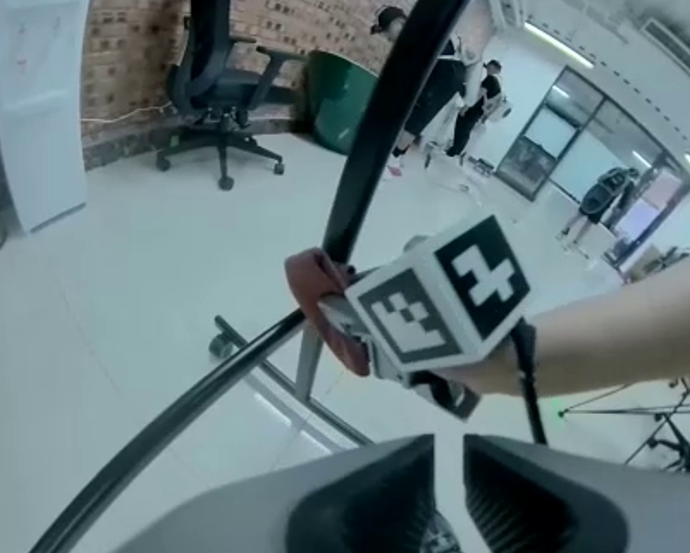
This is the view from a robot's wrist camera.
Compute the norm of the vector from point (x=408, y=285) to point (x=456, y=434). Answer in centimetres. That's roughly 67.5 cm.
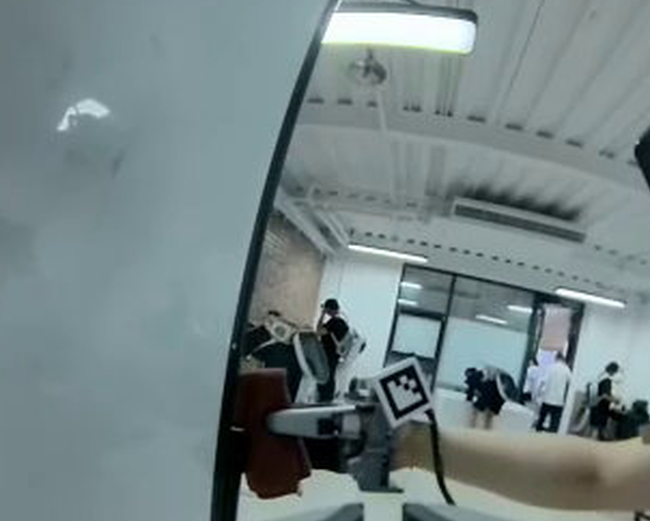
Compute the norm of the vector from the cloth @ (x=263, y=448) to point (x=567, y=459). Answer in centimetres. That's roughly 37.6 cm.
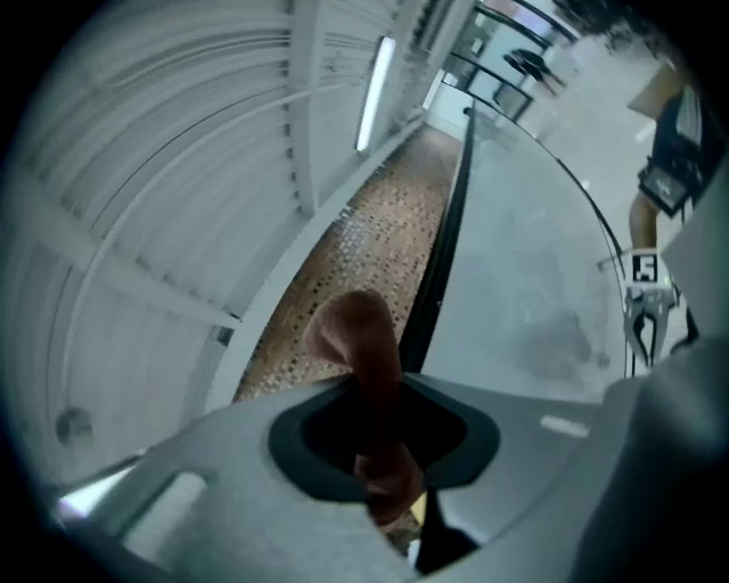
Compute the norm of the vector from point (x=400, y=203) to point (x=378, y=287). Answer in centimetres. That's roughly 129.6 cm.
